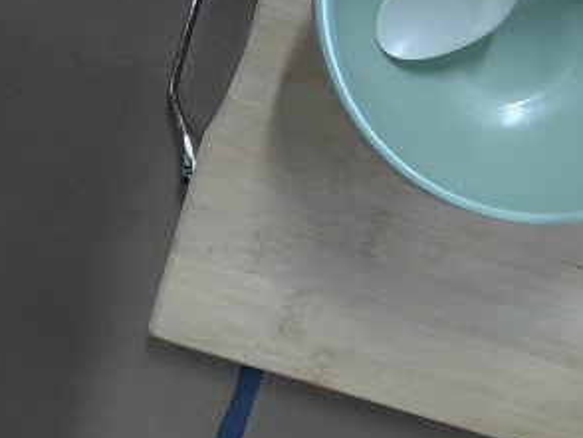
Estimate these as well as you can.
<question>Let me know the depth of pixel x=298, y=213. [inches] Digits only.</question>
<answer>13.6</answer>
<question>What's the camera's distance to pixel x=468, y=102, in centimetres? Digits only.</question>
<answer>32.4</answer>
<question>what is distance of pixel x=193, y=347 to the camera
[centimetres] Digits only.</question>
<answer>34.8</answer>
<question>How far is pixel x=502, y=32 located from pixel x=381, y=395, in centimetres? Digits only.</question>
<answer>14.3</answer>
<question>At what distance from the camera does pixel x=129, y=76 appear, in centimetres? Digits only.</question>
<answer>34.7</answer>
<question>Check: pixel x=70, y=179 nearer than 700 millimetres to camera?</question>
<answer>yes</answer>
